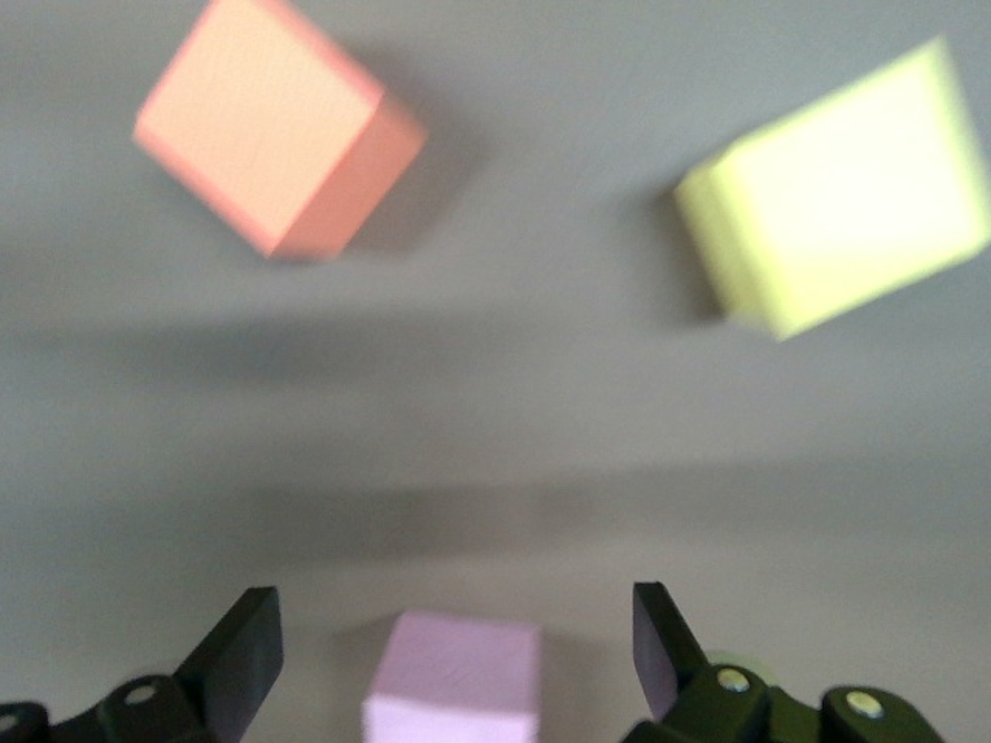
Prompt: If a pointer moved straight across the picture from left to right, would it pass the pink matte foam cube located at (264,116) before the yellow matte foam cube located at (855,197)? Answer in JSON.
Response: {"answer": "yes"}

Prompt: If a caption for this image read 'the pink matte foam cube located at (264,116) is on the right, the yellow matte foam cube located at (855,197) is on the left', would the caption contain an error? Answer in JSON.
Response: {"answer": "yes"}

